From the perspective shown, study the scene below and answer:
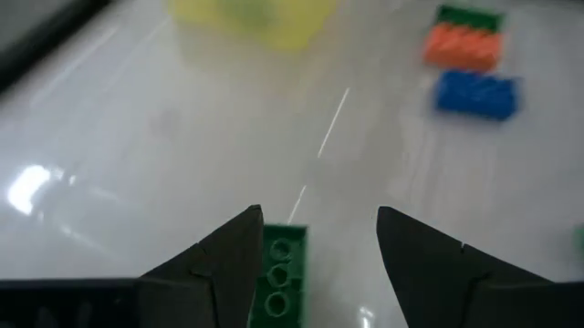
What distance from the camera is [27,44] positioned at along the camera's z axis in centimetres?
28.9

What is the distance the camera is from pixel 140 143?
0.239 meters

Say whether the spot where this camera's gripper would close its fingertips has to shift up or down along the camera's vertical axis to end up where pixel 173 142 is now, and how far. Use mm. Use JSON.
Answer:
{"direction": "up", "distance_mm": 38}

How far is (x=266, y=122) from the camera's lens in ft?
0.806

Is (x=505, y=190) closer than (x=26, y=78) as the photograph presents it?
Yes

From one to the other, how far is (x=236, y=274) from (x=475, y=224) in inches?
7.47

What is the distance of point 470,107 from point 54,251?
33.8 centimetres

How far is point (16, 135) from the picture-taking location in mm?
246

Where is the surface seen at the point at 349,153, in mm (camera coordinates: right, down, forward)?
(43, -10, 231)

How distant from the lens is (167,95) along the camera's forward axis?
263 mm

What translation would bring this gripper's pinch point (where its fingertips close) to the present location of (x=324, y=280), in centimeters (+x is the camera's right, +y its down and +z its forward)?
(0.9, 5.3, 7.6)

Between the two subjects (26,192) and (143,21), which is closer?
(26,192)

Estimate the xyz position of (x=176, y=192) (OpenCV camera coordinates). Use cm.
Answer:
(-8.7, 1.9, 21.7)

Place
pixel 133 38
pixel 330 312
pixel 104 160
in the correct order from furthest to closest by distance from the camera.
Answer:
pixel 133 38 → pixel 104 160 → pixel 330 312

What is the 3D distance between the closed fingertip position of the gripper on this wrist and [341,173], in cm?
11.7

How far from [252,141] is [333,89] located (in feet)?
0.287

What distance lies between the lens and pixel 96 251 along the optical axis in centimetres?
19.8

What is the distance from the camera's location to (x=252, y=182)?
8.63 inches

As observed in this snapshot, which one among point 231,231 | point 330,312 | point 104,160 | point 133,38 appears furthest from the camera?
point 133,38

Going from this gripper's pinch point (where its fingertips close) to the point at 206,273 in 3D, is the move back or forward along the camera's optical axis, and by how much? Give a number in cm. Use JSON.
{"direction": "back", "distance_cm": 5.0}

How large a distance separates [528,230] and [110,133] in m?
0.325

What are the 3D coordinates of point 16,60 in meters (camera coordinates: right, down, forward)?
(-0.268, -0.102, 0.283)

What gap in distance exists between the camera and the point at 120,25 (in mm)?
310

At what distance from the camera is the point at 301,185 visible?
0.218 metres

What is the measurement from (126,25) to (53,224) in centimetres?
21.5

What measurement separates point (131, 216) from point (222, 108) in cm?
11.0

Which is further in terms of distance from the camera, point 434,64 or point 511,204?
point 434,64
